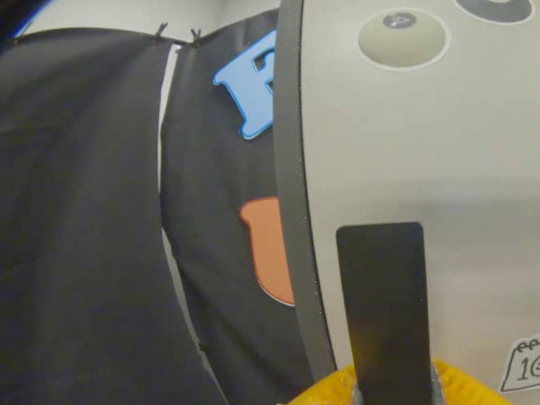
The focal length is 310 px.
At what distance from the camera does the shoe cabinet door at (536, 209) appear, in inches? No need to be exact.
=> approx. 4in
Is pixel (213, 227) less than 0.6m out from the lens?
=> no
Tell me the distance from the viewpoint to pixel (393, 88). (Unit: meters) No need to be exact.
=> approx. 0.13m
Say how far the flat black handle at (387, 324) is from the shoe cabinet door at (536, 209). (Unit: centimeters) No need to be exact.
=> approx. 9cm
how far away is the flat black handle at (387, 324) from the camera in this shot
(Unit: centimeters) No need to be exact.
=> approx. 10cm
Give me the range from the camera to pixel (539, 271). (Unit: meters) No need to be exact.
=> approx. 0.10m
